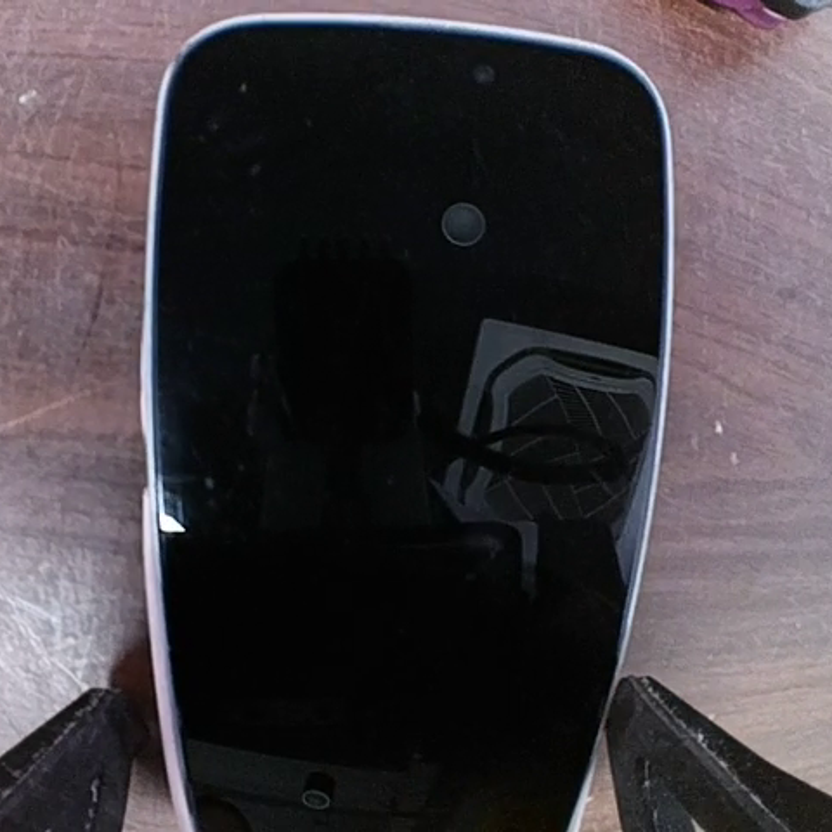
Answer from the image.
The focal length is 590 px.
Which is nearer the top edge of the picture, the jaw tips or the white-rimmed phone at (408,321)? The white-rimmed phone at (408,321)
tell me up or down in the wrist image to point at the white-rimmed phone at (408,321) Up
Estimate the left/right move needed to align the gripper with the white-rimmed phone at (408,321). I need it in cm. Right by 0.4 cm
